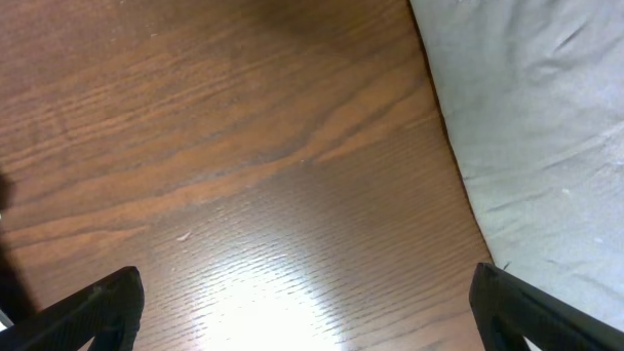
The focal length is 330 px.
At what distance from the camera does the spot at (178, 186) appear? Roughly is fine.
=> 26 cm.
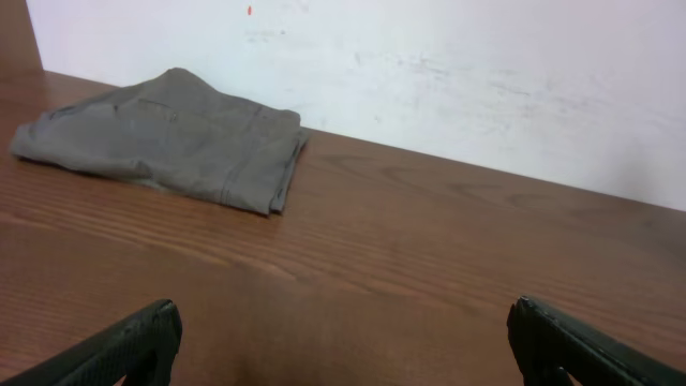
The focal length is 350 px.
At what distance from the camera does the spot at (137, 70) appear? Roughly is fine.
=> 56 cm.
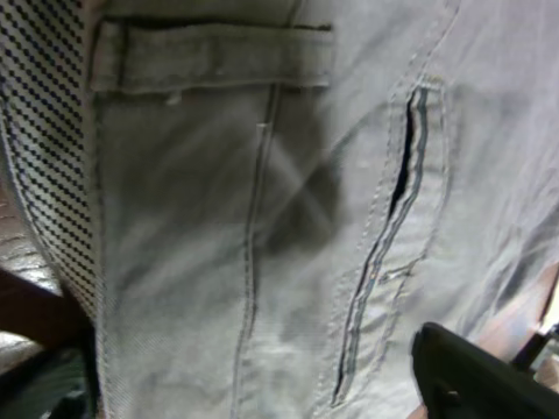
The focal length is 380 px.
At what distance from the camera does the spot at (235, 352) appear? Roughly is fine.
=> 11 cm.
